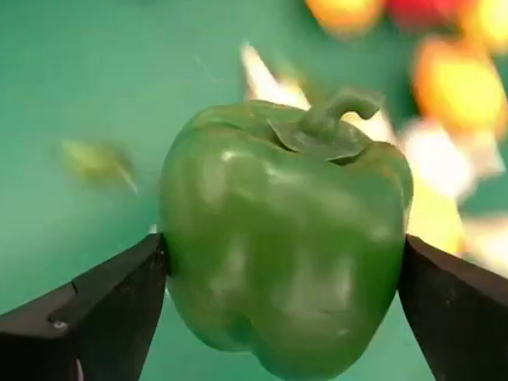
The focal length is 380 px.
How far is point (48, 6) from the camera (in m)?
0.259
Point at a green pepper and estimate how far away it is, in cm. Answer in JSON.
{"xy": [284, 239], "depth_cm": 8.7}
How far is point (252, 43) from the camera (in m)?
0.293
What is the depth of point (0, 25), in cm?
25.2
